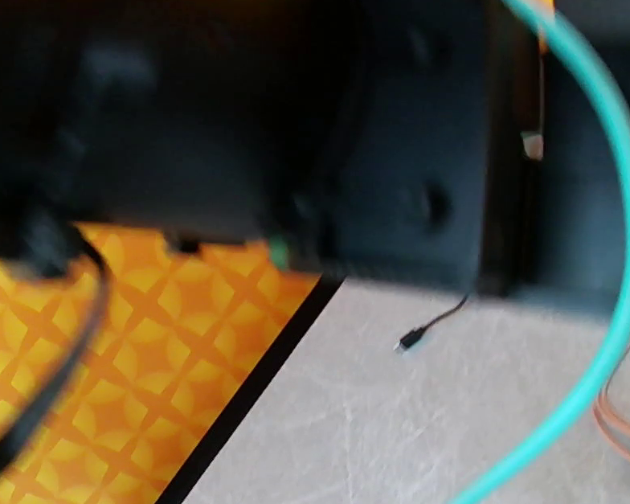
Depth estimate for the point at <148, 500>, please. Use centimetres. 52 centimetres
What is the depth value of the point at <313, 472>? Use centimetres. 40 centimetres
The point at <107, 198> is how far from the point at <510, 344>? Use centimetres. 35 centimetres
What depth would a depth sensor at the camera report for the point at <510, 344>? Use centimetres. 36 centimetres
